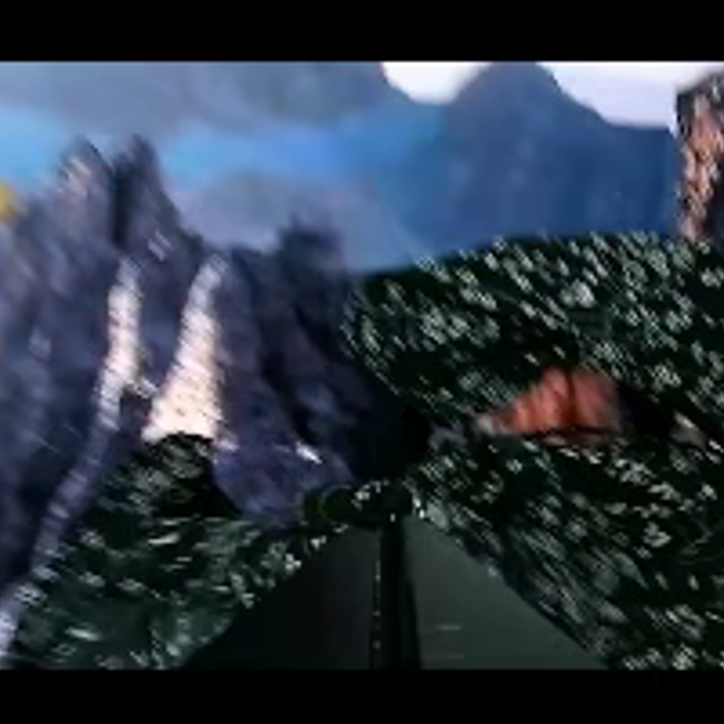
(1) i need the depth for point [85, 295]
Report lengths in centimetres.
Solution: about 50.3 cm
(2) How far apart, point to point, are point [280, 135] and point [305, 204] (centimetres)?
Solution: about 4.8 cm
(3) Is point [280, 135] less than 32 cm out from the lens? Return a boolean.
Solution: false
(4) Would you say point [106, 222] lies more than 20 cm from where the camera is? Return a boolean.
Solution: true
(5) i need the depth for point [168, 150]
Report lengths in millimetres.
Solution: about 532 mm
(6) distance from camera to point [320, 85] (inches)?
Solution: about 21.8 in
